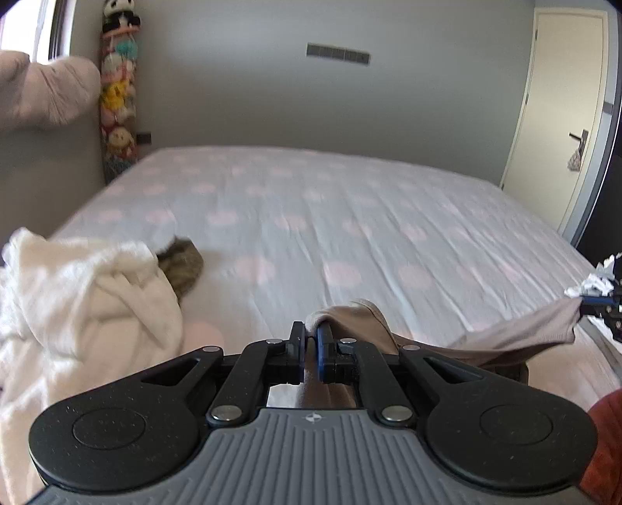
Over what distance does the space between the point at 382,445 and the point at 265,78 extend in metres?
2.039

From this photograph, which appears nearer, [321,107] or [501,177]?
[321,107]

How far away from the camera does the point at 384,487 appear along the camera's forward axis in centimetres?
3.7

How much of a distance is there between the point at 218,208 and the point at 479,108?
7.483 feet

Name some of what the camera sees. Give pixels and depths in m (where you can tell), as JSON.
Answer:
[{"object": "door", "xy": [560, 117]}, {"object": "stuffed-toy column", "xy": [119, 97], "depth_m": 1.355}]

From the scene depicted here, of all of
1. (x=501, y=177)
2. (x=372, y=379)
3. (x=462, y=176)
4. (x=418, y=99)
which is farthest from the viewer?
(x=501, y=177)

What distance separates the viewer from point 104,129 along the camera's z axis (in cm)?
144.6

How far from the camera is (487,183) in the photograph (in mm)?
1363

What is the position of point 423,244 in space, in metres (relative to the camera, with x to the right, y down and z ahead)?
(0.263, -0.036, 0.648)

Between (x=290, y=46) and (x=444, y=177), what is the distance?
1.312 metres

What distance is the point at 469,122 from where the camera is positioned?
75.48 inches

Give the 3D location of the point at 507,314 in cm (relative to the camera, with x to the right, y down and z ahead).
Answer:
(38.8, 10.9, 47.4)

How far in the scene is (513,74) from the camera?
5.444ft

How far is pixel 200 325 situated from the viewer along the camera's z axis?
0.377 metres

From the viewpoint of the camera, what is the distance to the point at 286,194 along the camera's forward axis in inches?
30.06

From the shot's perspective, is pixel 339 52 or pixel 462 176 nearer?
pixel 462 176

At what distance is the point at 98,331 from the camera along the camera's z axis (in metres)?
0.257

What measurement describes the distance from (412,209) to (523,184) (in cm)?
201.6
